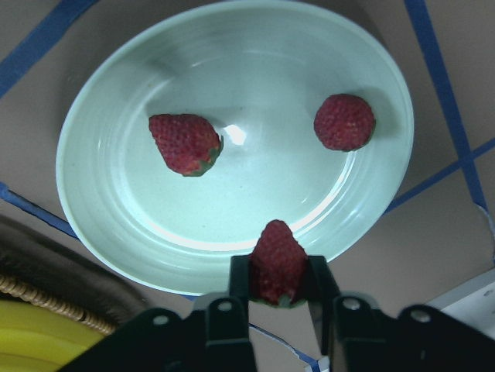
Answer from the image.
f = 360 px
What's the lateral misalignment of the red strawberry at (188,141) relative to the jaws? left: 1.7 inches
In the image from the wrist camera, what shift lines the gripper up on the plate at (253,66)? left: 0.5 inches, up: 3.6 inches
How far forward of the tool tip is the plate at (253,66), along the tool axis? 1.5 inches
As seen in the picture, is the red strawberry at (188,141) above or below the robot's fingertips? above
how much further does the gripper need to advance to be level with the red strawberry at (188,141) 1.1 inches
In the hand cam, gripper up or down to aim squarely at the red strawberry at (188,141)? up
